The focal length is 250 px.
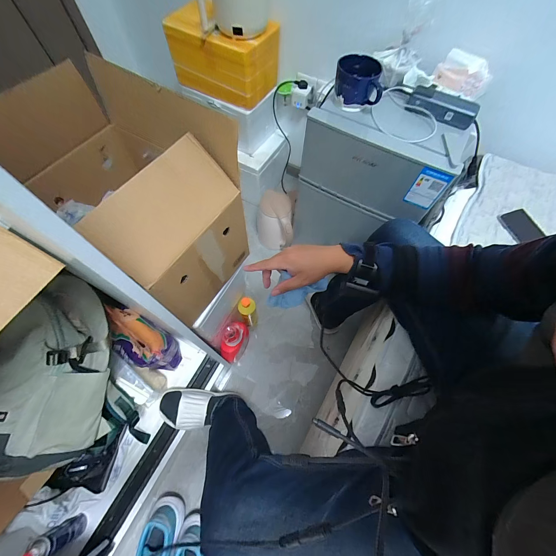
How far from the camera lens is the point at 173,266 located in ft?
1.392

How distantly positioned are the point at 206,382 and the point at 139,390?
8.15 inches

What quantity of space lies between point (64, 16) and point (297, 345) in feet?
5.512

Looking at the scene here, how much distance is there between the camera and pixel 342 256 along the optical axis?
1.588 ft

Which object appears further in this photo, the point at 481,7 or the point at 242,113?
the point at 242,113

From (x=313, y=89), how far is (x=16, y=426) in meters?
1.415

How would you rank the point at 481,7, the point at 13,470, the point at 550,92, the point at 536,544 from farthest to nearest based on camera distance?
the point at 550,92, the point at 481,7, the point at 13,470, the point at 536,544

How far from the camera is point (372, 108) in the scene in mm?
640

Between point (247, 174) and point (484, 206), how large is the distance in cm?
89.6

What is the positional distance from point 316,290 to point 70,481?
0.824 metres

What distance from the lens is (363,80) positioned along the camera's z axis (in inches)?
23.47

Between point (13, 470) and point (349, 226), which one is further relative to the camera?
point (349, 226)

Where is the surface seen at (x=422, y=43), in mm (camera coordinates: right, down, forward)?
(378, -614, 665)

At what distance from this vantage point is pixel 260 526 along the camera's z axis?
0.323 meters

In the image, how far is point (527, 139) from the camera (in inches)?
37.04

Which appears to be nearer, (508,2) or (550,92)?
(508,2)

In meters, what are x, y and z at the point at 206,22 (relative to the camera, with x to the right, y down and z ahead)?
(-0.234, -0.829, 0.828)

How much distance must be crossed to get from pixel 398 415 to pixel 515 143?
1.101 meters

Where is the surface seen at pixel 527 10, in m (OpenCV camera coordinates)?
(0.707, -0.759, 0.722)

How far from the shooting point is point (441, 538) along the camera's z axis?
249 millimetres

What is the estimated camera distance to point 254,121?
1071 millimetres

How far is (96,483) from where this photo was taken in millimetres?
703

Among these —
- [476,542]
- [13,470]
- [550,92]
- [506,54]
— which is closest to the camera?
[476,542]
